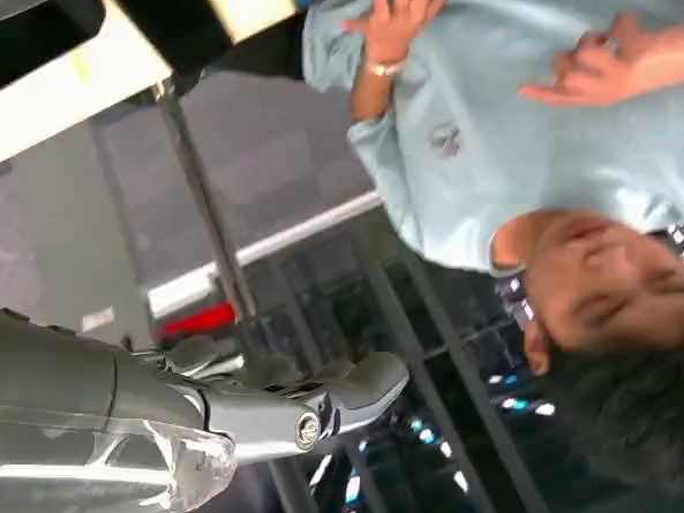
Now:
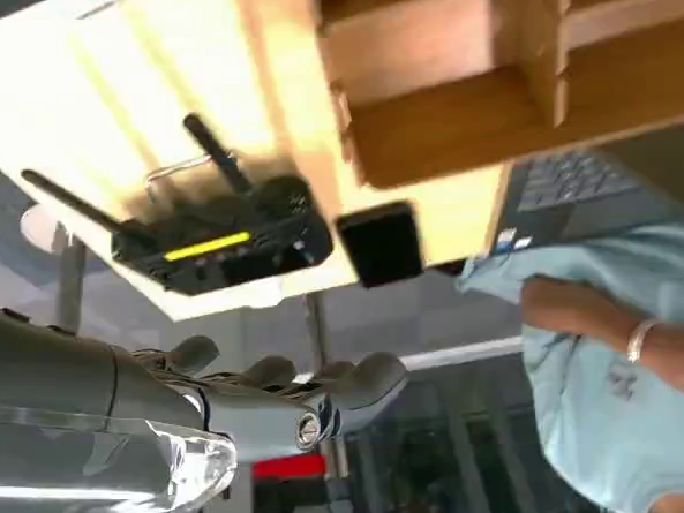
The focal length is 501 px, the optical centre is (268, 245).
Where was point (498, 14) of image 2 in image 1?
out of view
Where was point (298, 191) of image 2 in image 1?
out of view
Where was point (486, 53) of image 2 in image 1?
out of view
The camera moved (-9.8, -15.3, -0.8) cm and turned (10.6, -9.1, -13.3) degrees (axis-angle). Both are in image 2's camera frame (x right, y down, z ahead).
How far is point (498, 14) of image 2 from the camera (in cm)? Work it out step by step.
Same point in image 1: out of view, so can't triangulate
Estimated depth ≈ 25.6 cm
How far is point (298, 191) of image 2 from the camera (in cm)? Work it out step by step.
Same point in image 1: out of view, so can't triangulate
Estimated depth ≈ 41.9 cm
